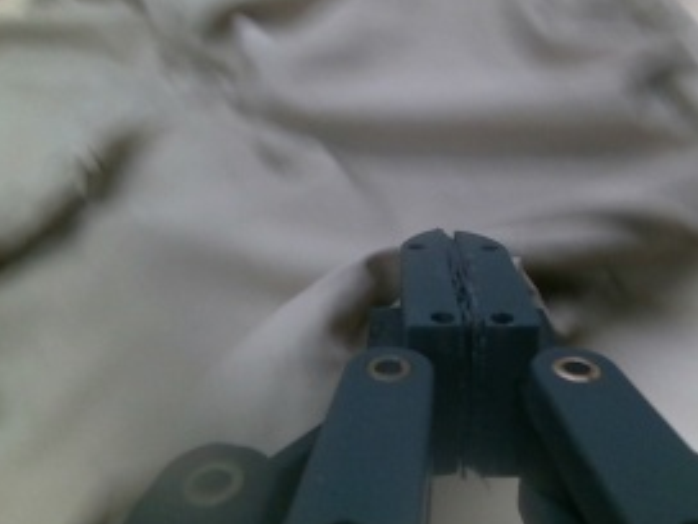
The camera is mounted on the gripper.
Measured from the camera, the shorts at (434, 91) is 221 mm away.
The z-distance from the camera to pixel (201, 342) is 199 mm.
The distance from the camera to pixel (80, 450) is 189 mm.
